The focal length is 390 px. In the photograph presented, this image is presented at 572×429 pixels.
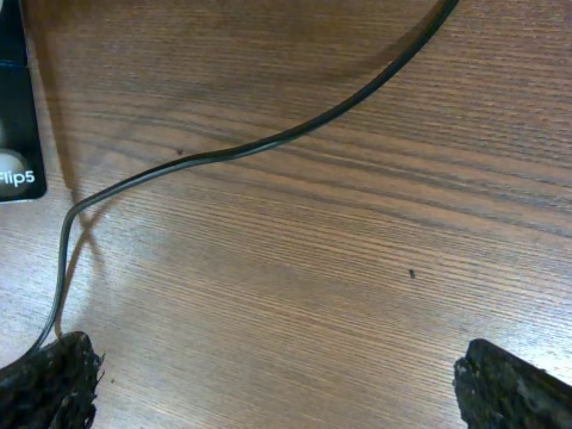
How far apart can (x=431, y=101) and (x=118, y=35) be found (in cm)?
16.9

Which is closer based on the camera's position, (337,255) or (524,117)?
(524,117)

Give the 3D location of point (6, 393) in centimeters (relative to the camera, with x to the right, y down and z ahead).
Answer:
(-4.8, 3.1, 6.5)

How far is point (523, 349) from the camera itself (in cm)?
18.3

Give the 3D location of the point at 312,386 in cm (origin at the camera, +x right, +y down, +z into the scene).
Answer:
(1.5, 10.0, 22.4)

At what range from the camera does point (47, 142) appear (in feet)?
0.793

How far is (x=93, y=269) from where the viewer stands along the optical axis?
25.4 cm

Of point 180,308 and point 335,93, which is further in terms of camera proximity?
point 180,308

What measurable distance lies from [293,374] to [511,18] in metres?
0.206

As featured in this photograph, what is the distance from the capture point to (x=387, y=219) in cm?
18.9

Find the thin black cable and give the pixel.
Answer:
[262,143]

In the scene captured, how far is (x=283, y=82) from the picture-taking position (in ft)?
0.620

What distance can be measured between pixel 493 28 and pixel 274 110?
0.330ft

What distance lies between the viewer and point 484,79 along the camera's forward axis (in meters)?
0.163

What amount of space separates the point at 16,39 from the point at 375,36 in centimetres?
20.2

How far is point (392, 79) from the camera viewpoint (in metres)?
0.174

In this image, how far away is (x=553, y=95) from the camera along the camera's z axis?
0.515ft

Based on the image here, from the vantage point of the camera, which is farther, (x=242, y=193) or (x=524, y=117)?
(x=242, y=193)
